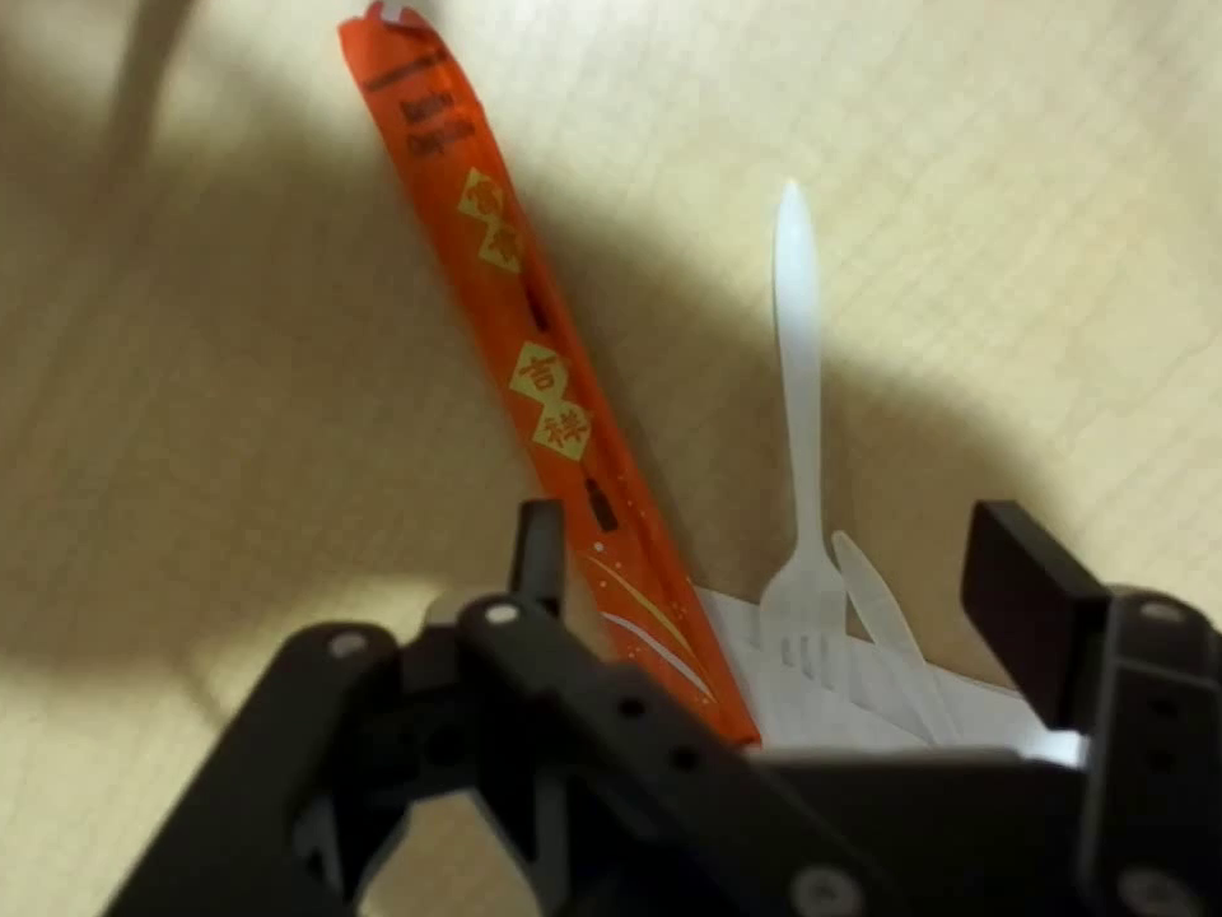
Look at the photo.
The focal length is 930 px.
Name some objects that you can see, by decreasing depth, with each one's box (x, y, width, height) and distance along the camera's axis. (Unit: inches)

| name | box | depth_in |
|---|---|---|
| white napkin | [698, 588, 387, 179] | 11.0 |
| white plastic knife | [832, 531, 128, 214] | 10.6 |
| white plastic fork | [754, 182, 91, 506] | 10.6 |
| red chopsticks packet | [339, 3, 420, 741] | 8.7 |

